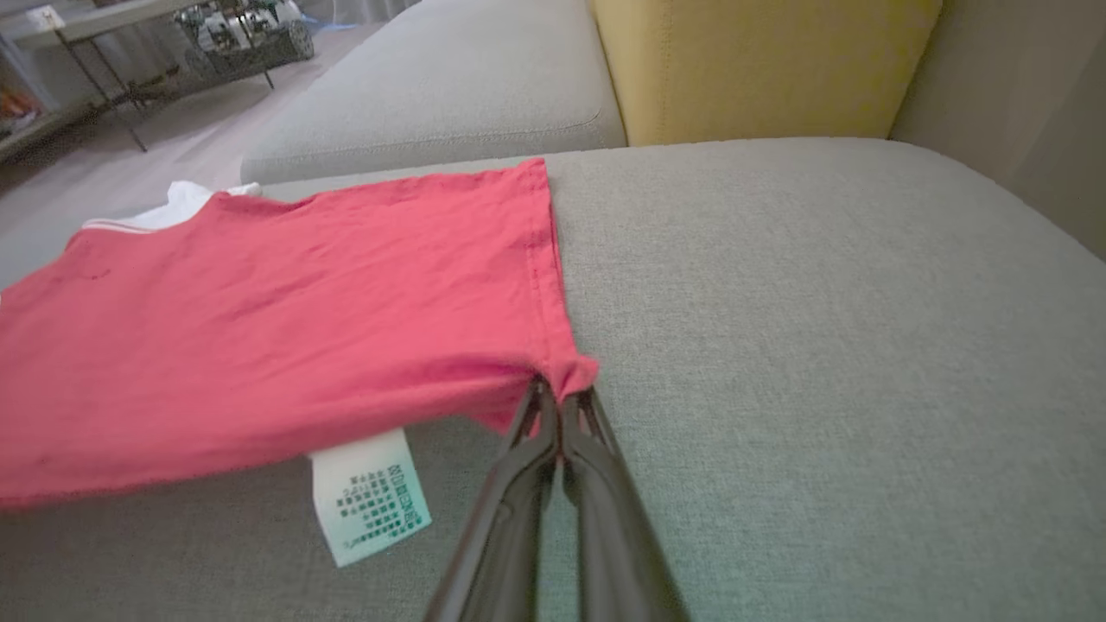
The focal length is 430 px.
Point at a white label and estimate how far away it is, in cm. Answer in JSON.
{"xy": [367, 498], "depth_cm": 16.8}
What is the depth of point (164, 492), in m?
0.190
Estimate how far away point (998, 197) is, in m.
0.310
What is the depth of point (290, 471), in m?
0.188
